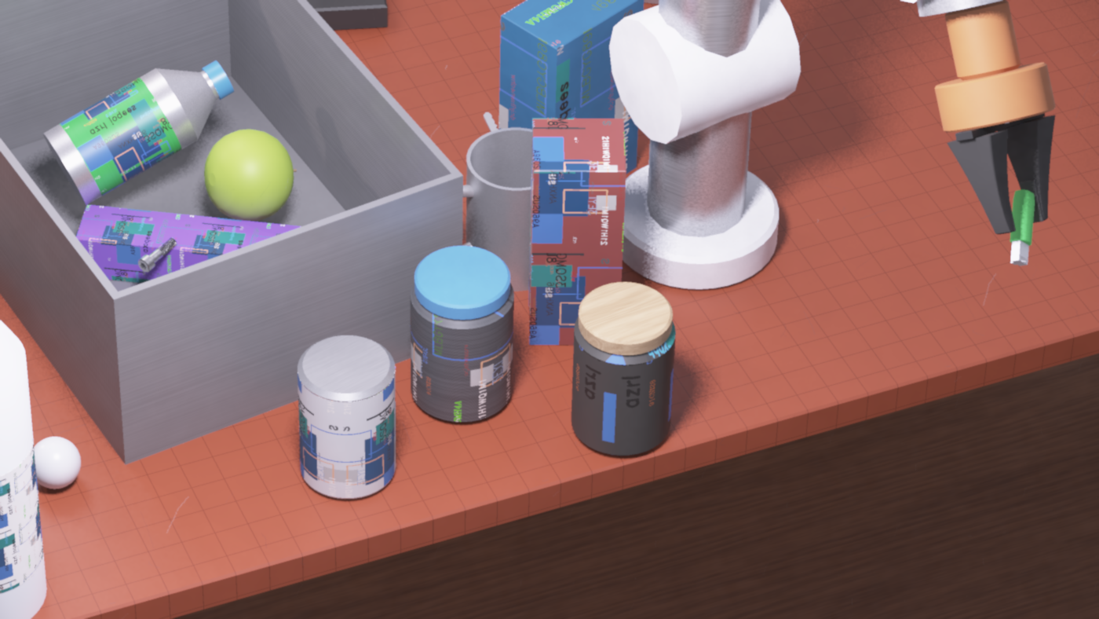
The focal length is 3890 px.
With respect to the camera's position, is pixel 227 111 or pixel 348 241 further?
pixel 227 111

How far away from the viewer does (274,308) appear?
300.3cm

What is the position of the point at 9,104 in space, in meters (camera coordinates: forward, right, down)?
(3.271, -0.454, -0.172)

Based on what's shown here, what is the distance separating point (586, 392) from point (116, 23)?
1.868 ft

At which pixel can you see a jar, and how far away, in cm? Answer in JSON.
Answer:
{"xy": [461, 334], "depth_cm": 299.4}

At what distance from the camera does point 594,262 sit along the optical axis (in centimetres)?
307.7

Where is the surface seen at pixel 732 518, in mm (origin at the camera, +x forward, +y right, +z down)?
(4215, 198, 226)

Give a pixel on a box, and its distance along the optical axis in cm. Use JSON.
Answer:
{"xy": [573, 219], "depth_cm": 304.7}

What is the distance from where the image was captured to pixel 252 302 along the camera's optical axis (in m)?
2.986

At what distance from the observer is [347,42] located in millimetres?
3429

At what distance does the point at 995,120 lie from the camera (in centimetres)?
274.0

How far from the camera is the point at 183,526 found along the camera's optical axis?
2969 mm

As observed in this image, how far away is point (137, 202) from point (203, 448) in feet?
0.999

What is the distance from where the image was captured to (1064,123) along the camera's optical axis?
3.364m

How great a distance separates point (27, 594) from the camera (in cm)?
287.5

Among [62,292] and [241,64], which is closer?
[62,292]

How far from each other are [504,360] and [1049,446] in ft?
4.621

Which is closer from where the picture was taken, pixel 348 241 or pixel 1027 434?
pixel 348 241

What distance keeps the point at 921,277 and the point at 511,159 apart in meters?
0.351
